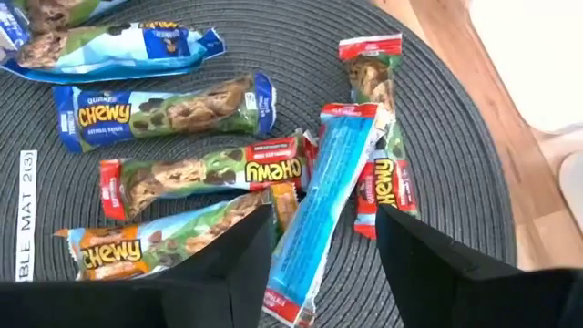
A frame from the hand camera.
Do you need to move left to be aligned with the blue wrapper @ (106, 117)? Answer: Yep
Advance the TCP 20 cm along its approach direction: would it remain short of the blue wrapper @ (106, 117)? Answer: Nope
